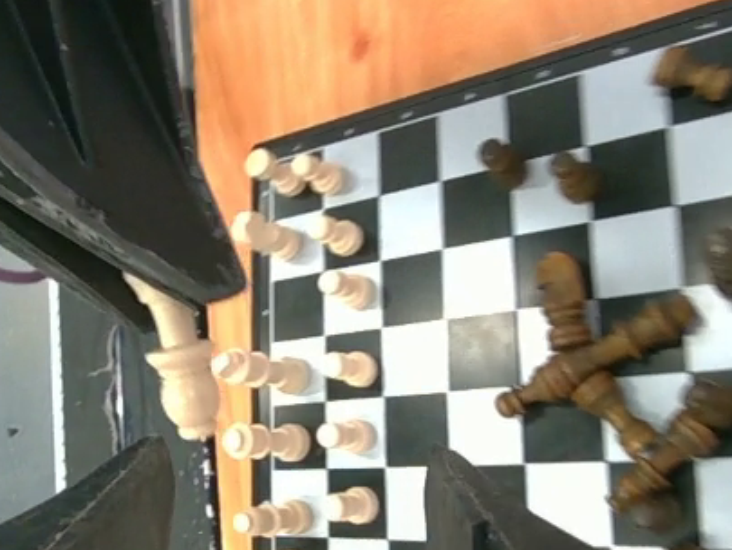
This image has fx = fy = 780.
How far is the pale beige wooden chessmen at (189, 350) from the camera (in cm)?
16.3
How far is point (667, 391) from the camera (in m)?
0.286
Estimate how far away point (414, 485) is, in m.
0.339
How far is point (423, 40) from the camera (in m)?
0.381
